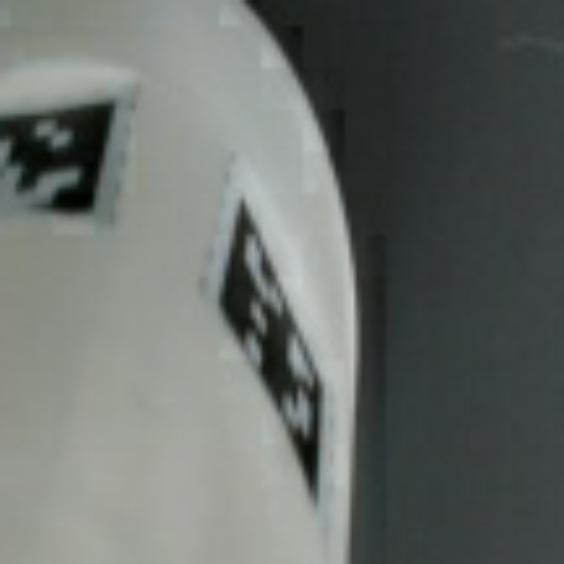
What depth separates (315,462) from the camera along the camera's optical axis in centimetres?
10.6

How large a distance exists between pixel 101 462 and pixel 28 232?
0.023m

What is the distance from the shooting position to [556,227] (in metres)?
0.157

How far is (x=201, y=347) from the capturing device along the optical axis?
91 millimetres

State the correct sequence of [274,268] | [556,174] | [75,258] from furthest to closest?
1. [556,174]
2. [274,268]
3. [75,258]

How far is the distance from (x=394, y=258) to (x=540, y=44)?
0.034 metres

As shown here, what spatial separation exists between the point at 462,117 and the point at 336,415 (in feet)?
0.162

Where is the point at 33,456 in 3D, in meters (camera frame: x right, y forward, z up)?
(-0.022, 0.072, -0.009)

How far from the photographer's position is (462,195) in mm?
156

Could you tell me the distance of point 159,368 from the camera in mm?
85

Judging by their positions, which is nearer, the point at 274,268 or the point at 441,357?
the point at 274,268

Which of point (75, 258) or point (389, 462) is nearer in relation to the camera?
point (75, 258)

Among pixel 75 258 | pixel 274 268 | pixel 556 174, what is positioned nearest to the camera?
pixel 75 258

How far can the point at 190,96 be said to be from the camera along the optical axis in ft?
0.384

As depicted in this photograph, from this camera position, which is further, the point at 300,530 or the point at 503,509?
the point at 503,509

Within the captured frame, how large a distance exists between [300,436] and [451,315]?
2.57 inches

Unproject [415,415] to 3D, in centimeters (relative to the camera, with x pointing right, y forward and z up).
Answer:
(2.7, 16.4, -1.5)

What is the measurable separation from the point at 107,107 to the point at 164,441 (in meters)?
0.038

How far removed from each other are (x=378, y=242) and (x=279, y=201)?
41 millimetres

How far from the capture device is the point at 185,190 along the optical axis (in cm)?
10.4

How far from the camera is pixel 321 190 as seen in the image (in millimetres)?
139

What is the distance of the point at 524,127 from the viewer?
0.504 ft

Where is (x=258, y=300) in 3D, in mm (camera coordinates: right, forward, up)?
(-3, 104, -1)
